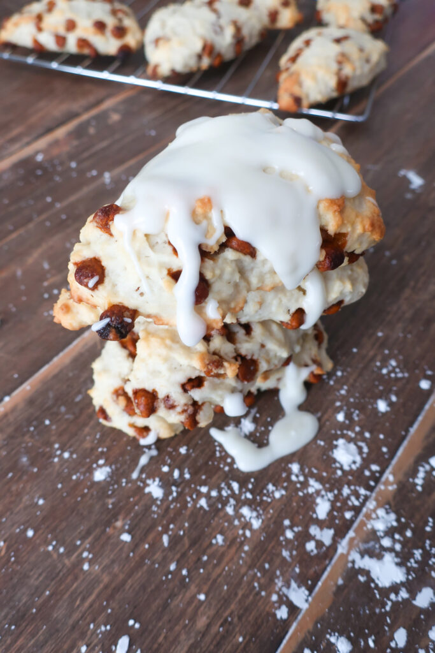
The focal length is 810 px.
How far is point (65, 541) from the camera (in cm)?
24.0
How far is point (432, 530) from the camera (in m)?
0.239
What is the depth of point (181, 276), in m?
0.212
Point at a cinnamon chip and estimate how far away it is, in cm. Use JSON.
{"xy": [116, 322], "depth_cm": 21.8}
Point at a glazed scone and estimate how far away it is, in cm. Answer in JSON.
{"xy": [226, 253], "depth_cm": 21.6}
